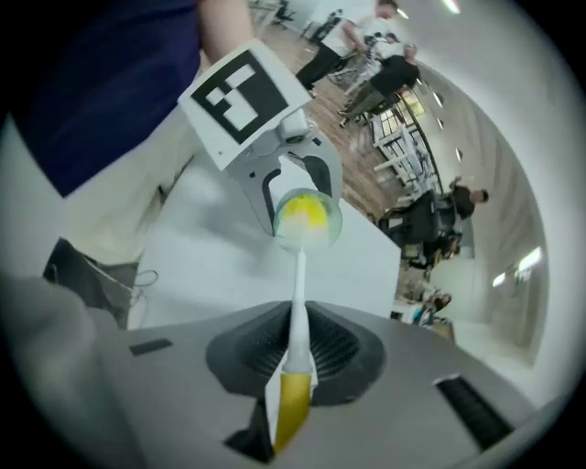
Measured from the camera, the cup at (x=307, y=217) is 0.16 meters away.
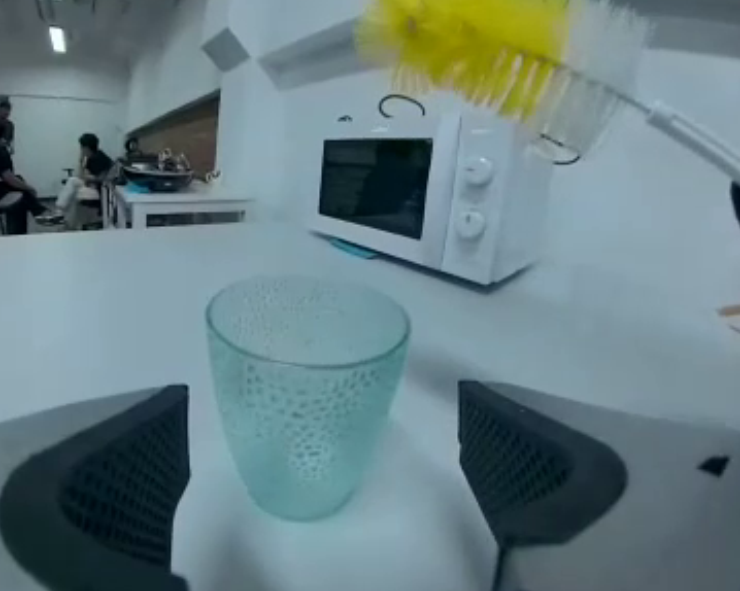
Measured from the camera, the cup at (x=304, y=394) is 0.09 meters away.
